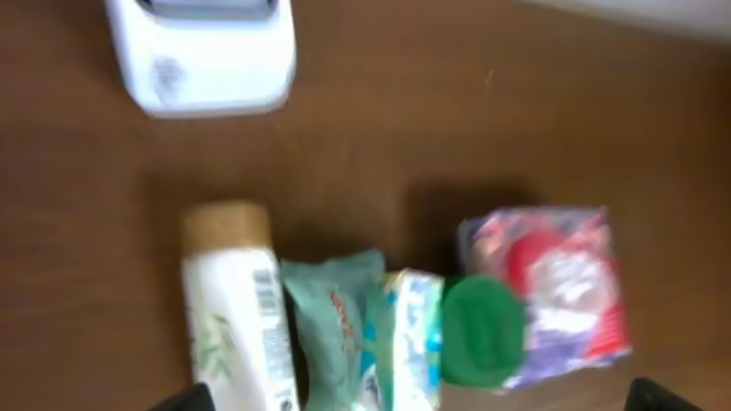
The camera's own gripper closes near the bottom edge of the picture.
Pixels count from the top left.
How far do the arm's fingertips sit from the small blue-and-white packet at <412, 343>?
roughly 0.135 m
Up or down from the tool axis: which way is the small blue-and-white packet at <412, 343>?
down
